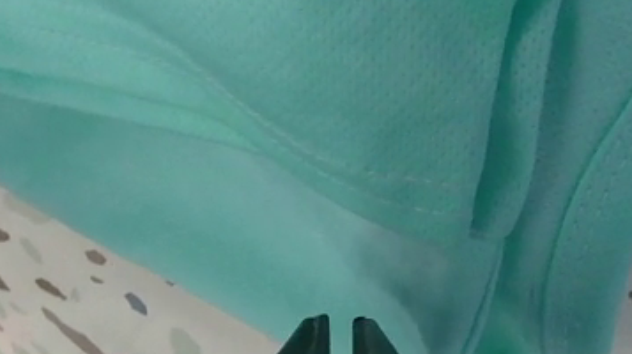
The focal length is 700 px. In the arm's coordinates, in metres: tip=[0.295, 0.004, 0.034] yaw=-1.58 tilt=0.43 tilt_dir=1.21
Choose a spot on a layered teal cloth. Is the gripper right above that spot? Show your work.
Layered teal cloth: at (392, 69)
Where the gripper would land: (369, 280)
Offset right in the picture ≈ 0.009 m
Offset up in the picture ≈ 0.065 m
Picture right, in the arm's axes = (cos(yaw), sin(yaw)) = (cos(-1.58), sin(-1.58)) = (-0.009, -1.000)
Picture up, in the arm's axes = (-sin(yaw), cos(yaw)) = (1.000, -0.009)
Move = offset right × picture right + offset up × picture up = 0.009 × (-0.009, -1.000) + 0.065 × (1.000, -0.009) = (0.065, -0.010) m
New position = tip + move = (0.295, 0.004) + (0.065, -0.010) = (0.360, -0.006) m
Length of the move = √(0.065² + (-0.010)²) = 0.066 m
Lined up (within 0.02 m)? 0.066 ≥ 0.02, so no
